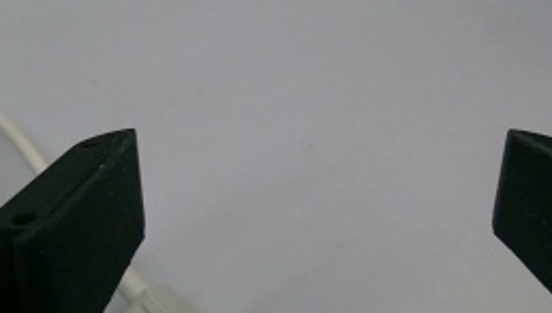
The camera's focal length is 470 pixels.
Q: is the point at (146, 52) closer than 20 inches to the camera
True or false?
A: true
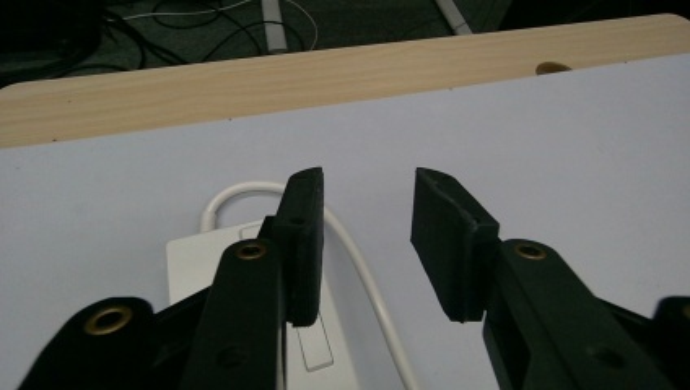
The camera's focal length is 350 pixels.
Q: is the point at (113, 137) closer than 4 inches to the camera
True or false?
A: false
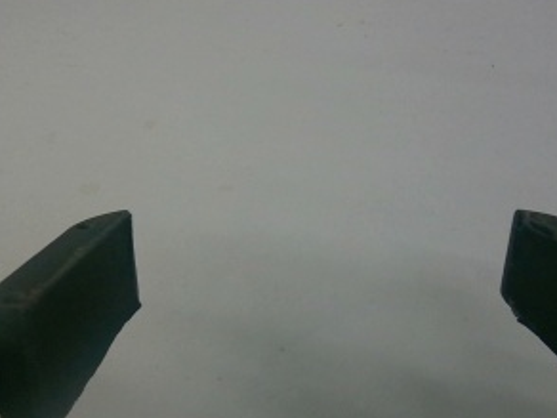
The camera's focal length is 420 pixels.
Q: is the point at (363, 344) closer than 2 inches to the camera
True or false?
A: false
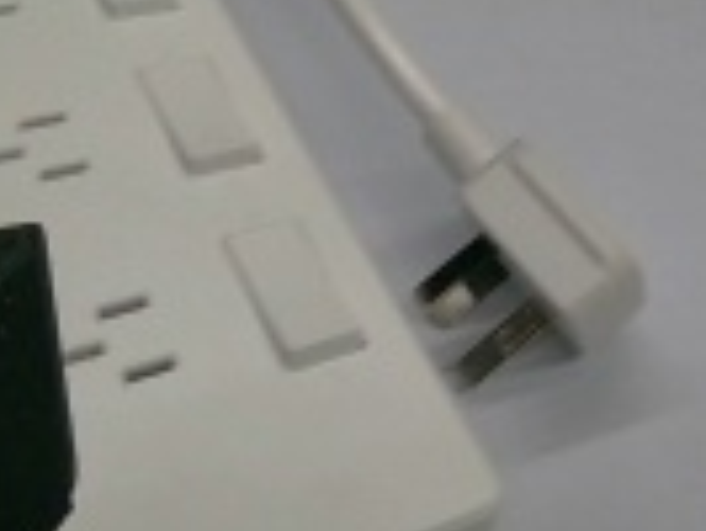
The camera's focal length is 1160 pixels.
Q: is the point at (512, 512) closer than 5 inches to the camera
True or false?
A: false
